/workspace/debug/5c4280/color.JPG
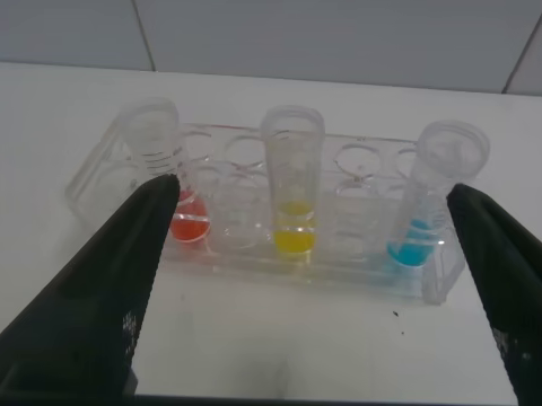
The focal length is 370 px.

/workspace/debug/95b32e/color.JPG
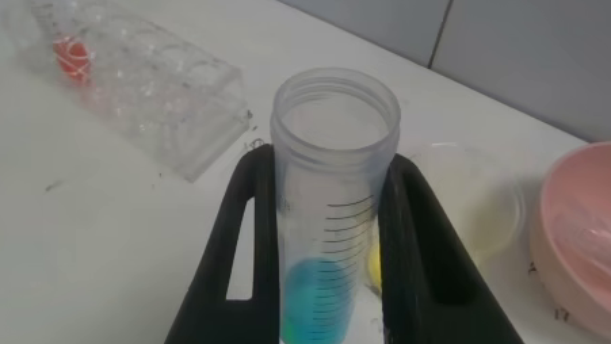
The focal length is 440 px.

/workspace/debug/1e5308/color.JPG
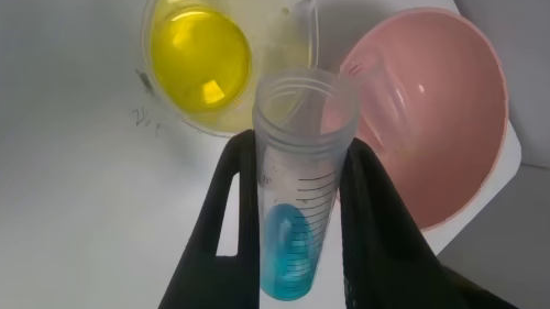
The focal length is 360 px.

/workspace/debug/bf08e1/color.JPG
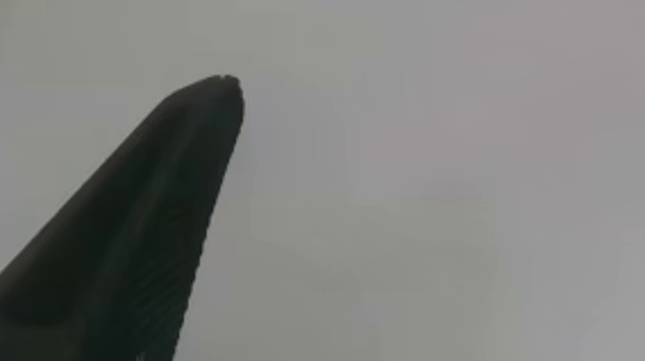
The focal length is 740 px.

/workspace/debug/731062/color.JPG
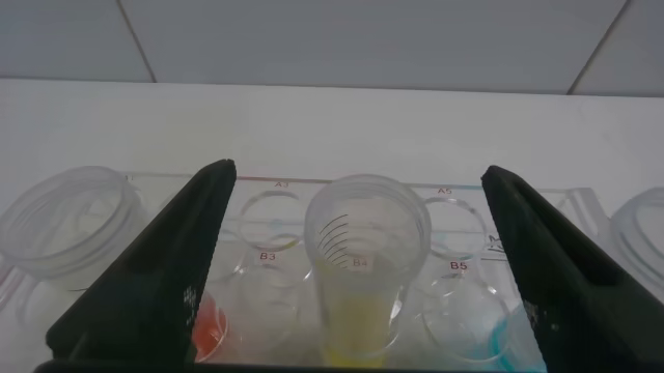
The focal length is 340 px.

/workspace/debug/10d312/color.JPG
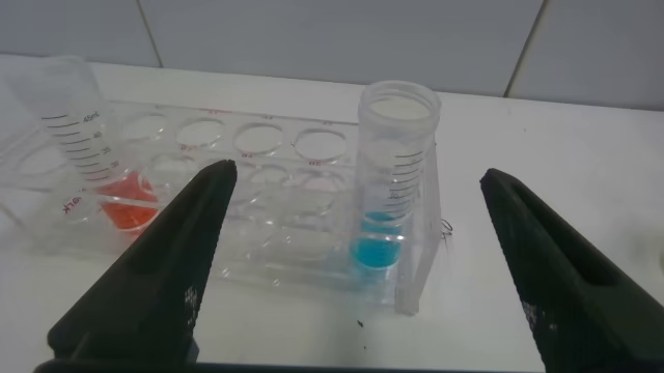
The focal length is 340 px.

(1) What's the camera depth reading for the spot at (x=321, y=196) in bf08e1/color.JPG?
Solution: 299 millimetres
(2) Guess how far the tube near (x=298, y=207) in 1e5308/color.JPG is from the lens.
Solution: 121 millimetres
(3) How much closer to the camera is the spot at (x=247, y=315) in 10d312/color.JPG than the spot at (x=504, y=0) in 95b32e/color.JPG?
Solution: 194 millimetres
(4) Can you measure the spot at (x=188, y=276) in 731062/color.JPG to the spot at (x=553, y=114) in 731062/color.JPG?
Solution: 323 millimetres
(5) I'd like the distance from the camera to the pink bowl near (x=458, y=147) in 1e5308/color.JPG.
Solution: 286 millimetres
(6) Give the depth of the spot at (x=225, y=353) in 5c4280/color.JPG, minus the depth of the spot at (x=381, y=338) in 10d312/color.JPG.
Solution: 45 millimetres
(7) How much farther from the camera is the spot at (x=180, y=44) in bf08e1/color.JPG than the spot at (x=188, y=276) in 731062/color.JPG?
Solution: 300 millimetres
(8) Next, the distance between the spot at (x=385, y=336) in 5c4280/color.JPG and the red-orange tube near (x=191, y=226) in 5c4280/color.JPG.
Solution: 141 millimetres
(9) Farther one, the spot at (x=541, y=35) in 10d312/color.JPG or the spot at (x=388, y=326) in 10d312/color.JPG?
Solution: The spot at (x=541, y=35) in 10d312/color.JPG
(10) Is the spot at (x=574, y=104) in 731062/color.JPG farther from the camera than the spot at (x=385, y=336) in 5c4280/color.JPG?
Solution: Yes
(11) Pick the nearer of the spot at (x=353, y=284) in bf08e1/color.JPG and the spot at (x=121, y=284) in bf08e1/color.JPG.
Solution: The spot at (x=121, y=284) in bf08e1/color.JPG
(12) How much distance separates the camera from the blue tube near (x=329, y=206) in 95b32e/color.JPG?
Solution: 113 millimetres
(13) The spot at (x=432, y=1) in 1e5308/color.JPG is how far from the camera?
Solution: 310 millimetres
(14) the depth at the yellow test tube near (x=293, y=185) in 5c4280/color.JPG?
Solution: 217 millimetres
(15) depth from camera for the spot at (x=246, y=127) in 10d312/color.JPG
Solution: 323 millimetres
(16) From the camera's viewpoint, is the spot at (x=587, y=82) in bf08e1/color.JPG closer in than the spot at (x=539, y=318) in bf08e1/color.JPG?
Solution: No
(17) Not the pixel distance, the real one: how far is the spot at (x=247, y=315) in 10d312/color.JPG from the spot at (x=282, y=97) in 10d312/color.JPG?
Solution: 238 millimetres
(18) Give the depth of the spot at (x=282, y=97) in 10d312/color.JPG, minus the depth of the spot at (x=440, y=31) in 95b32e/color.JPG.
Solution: -86 millimetres
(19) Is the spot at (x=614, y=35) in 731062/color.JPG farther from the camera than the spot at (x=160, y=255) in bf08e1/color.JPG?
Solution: Yes
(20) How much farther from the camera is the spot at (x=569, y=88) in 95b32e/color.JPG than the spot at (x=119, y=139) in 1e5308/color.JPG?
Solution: 161 millimetres
